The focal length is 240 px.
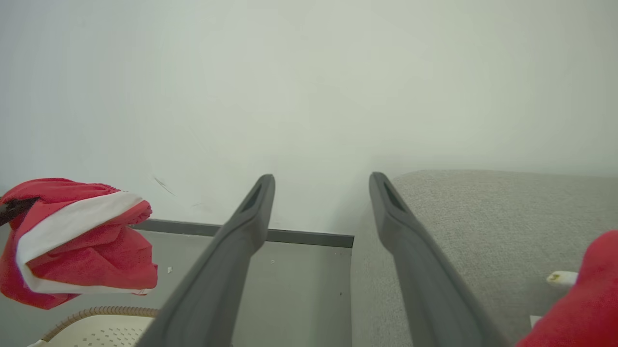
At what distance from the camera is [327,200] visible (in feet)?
1.69

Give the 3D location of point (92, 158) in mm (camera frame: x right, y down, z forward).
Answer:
(-497, -30, 528)

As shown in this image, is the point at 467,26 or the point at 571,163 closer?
the point at 467,26

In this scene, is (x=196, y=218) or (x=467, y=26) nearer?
(x=467, y=26)

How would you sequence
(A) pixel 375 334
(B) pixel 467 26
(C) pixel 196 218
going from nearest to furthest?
(A) pixel 375 334, (B) pixel 467 26, (C) pixel 196 218

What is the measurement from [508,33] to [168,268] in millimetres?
774

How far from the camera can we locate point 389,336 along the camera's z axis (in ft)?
0.67

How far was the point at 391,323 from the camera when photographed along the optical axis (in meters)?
0.21

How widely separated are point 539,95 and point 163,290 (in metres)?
0.79

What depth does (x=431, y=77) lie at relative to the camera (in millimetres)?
347

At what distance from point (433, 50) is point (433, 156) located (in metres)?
0.18

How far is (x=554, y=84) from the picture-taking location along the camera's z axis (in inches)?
12.90

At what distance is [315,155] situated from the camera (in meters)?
0.45

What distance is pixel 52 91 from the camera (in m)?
0.44

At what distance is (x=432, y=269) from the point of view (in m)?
0.06

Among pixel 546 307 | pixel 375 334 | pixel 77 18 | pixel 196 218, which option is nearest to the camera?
pixel 546 307

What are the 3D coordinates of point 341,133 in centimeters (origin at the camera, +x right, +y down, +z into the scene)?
(5.8, -6.8, 41.8)

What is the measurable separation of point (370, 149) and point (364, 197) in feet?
0.38

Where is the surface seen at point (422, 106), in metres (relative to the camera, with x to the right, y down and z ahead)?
(0.181, -0.104, 0.373)

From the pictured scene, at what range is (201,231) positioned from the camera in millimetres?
626

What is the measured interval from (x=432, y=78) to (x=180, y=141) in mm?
462

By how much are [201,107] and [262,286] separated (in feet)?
1.30

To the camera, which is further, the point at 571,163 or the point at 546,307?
the point at 571,163
